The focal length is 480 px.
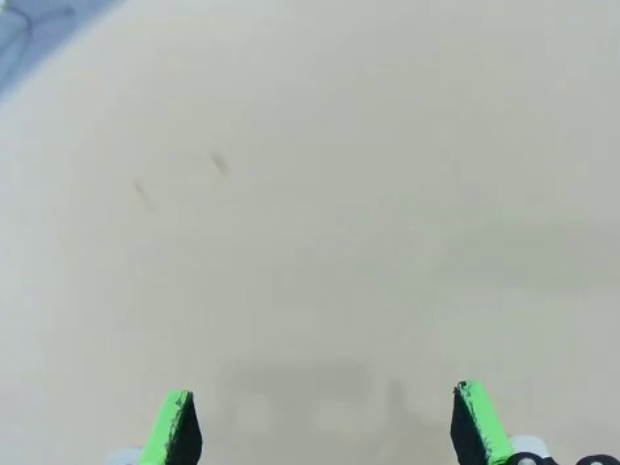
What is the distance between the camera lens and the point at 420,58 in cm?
29.8

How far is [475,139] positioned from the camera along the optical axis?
0.280 meters

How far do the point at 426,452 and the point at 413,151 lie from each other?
0.583ft

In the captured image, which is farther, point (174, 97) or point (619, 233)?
point (174, 97)

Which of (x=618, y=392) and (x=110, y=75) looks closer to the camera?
(x=618, y=392)

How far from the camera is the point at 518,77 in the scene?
285 mm

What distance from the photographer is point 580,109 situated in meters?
0.274

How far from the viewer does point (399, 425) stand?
0.810 feet

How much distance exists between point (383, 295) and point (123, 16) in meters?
0.300

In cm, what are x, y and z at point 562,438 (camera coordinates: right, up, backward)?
(14.6, -11.8, -23.0)

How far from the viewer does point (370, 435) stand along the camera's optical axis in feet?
0.812

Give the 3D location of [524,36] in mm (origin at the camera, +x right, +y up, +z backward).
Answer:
(149, 139, -291)

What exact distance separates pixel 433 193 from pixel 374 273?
6.0 cm

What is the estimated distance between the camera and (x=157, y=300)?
0.933 feet

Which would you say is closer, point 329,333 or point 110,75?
point 329,333

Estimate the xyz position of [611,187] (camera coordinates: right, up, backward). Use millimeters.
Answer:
(191, 31, -260)

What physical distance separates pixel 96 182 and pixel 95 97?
7.2cm

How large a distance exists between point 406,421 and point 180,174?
0.677 feet

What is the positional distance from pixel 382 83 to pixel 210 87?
0.382 feet

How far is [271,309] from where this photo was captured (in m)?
0.273

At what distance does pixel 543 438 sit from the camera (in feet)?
0.759
